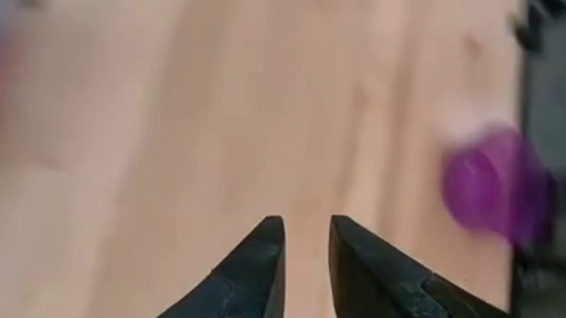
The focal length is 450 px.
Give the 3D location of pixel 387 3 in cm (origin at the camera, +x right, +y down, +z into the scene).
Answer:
(11.4, -17.0, 49.0)

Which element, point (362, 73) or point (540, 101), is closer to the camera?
point (362, 73)

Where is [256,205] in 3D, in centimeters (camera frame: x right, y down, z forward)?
(-2.2, 3.9, 37.6)

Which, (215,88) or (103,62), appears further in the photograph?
(215,88)

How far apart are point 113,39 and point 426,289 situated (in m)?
0.338

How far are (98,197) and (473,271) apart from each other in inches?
14.95

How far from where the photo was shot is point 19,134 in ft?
0.992

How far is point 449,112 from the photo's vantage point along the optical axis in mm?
501

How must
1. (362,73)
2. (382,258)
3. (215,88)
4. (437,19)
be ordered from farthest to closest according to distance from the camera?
(437,19), (362,73), (215,88), (382,258)

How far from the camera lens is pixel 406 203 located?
45.0cm

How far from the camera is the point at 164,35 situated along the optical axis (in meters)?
0.366

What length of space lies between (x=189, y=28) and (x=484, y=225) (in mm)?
362

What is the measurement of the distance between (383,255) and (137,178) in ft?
0.934

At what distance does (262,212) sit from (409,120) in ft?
0.648

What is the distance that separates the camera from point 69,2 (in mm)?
334

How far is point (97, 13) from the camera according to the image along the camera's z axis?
342 mm

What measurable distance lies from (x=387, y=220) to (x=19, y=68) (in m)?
0.339

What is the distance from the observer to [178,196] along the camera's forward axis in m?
0.347

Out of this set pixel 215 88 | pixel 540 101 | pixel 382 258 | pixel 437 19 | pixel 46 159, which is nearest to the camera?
pixel 382 258

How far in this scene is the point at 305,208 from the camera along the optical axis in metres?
0.397

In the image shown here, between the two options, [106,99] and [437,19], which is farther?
[437,19]

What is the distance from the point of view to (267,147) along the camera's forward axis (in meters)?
0.391

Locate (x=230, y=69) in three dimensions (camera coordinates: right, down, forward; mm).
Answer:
(-46, -78, 387)
